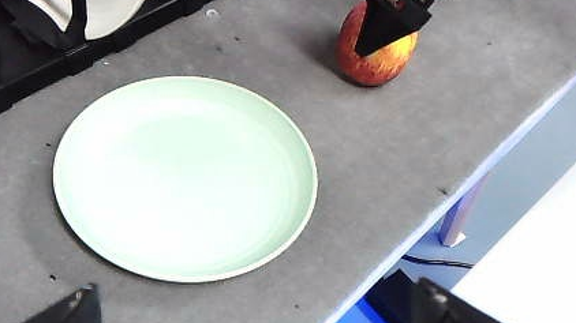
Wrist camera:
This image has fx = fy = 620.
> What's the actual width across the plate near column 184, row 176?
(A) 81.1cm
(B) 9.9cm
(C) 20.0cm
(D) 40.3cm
(C)
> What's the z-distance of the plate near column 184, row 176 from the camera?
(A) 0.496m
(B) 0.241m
(A)
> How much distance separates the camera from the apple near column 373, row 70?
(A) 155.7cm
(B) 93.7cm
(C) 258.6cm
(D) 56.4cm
(D)
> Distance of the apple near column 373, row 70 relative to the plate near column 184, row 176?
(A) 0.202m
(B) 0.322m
(A)
